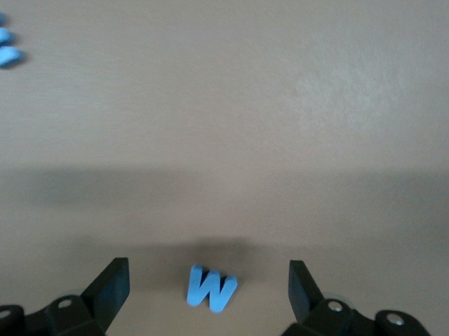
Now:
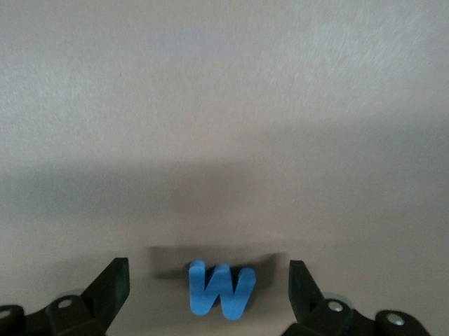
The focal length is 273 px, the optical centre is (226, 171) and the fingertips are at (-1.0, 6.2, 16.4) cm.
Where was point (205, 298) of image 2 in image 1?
[199, 293]
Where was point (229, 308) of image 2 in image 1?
[215, 303]
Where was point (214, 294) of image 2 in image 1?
[206, 290]
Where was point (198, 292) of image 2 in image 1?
[195, 288]
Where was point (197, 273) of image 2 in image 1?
[196, 274]
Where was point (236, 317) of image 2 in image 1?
[219, 310]
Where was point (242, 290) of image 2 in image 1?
[226, 291]
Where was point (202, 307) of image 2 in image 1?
[195, 300]
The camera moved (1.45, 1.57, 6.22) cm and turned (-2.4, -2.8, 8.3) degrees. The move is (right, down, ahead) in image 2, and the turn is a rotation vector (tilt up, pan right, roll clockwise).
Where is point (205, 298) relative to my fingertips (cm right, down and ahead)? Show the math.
Match in image 1: (199, 293)
Lens distortion: small
With the camera's turn undone = (199, 293) rotated by (2.4, 2.8, -8.3) degrees = (229, 281)
Shift in x = 229 − 205 = 24 px
Pixels from centre = 229 − 226 = 3 px
Depth = (focal length × move right − pixels from centre × move ahead) / shift = (273 × 1.45 − 3 × 6.22) / 24 = (395.85 − 18.66) / 24 = 377.19 / 24 = 15.7 cm
Right of the camera = (x − centre x) × depth / focal length = (205 − 226) × 15.7 / 273 = -1.2 cm
Down from the camera = (y − centre y) × depth / focal length = (298 − 171) × 15.7 / 273 = 7.3 cm
Offset = (right, down, depth) − fingertips = (-1.2, 7.3, 15.7) − (-1.0, 6.2, 16.4) = (-0.2, 1.1, -0.7) cm
Between the fingers? maybe
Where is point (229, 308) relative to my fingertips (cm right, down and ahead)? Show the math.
Match in image 1: (215, 303)
Lens distortion: small
With the camera's turn undone = (215, 303) rotated by (2.4, 2.8, -8.3) degrees = (246, 289)
Shift in y = 289 − 308 = -19 px
Pixels from centre = 289 − 171 = 118 px
Depth = (focal length × move down − pixels from centre × move ahead) / shift = (273 × 1.57 − 118 × 6.22) / (-19) = (428.61 − 733.96) / (-19) = -305.35 / (-19) = 16.1 cm
Right of the camera = (x − centre x) × depth / focal length = (229 − 226) × 16.1 / 273 = 0.2 cm
Down from the camera = (y − centre y) × depth / focal length = (308 − 171) × 16.1 / 273 = 8.1 cm
Offset = (right, down, depth) − fingertips = (0.2, 8.1, 16.1) − (-1.0, 6.2, 16.4) = (1.2, 1.9, -0.3) cm
Between the fingers? no
